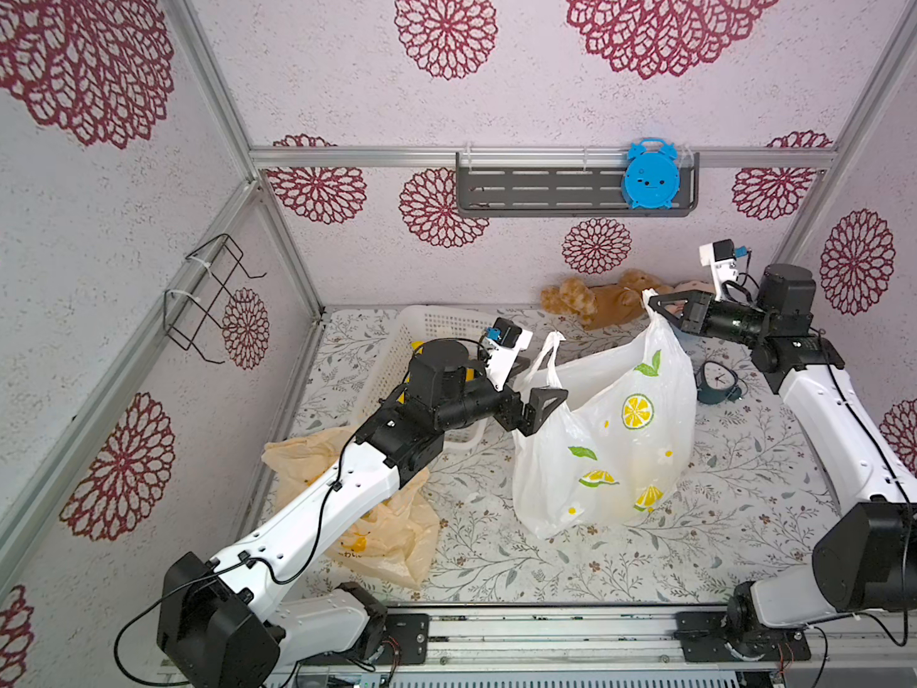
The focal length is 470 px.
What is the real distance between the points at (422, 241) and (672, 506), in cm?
80.6
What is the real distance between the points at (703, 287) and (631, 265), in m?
0.190
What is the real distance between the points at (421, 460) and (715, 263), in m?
0.505
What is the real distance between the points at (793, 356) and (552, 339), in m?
0.312
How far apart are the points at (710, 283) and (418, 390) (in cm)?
92.0
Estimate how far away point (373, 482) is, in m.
0.497
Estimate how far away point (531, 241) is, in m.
1.141
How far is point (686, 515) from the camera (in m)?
0.890
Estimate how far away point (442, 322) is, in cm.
111.0
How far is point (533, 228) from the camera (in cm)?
110.4
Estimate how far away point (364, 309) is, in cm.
124.6
